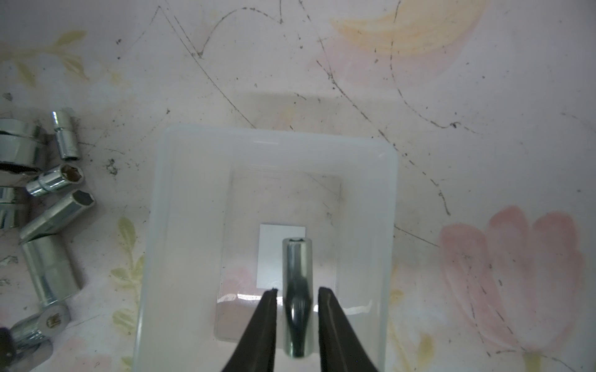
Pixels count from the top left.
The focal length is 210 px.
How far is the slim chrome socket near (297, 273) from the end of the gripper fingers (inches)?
0.7 inches
